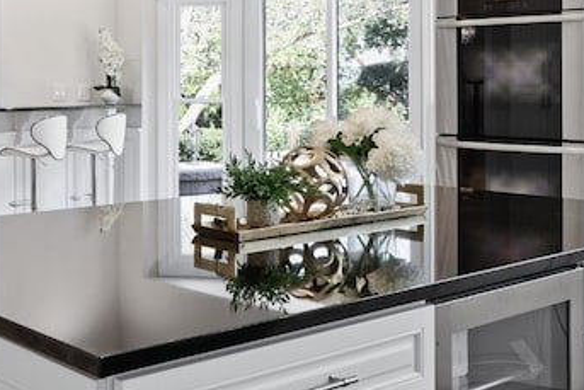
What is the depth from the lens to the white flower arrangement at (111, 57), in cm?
720.7
